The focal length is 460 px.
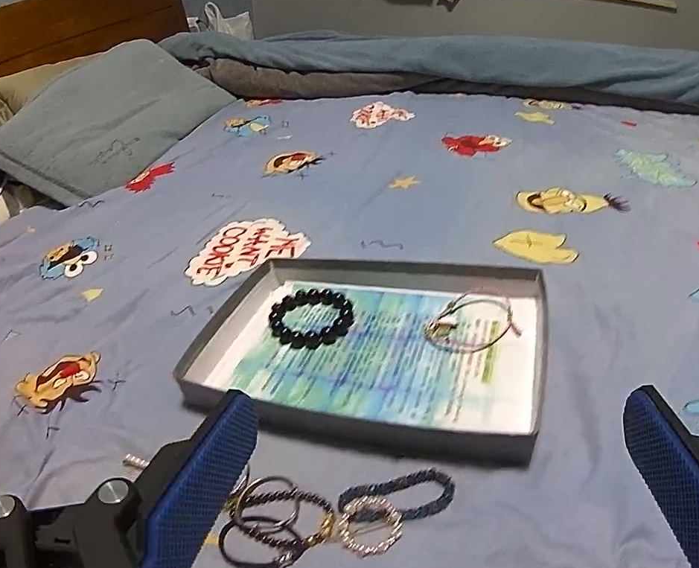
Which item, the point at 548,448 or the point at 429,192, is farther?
the point at 429,192

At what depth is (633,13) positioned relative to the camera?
64.48 inches

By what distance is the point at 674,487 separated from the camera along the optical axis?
2.67 inches

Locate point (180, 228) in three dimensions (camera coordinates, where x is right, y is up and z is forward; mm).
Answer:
(-261, 81, 666)

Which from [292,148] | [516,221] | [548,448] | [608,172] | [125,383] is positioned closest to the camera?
[548,448]

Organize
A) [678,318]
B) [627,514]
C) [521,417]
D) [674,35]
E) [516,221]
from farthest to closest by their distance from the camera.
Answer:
1. [674,35]
2. [516,221]
3. [678,318]
4. [521,417]
5. [627,514]

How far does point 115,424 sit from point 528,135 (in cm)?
84.0

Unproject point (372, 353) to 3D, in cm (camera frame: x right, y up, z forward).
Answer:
(2.0, -6.1, 40.3)

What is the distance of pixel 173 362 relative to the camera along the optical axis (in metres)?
0.43

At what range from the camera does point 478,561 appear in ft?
0.74

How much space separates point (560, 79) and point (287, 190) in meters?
0.80

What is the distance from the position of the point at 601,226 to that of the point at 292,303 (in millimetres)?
388

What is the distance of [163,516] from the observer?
0.229ft

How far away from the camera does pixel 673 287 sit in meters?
0.39

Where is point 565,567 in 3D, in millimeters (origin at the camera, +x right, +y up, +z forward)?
(116, -168, 207)

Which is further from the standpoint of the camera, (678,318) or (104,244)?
(104,244)

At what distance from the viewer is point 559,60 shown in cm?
101.7

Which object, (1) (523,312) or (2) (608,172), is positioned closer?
(1) (523,312)

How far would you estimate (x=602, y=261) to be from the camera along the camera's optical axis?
0.45 m

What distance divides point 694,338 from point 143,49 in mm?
1507

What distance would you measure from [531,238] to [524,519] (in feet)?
1.17

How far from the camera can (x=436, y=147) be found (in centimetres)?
82.2

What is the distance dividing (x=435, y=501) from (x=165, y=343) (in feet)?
1.06
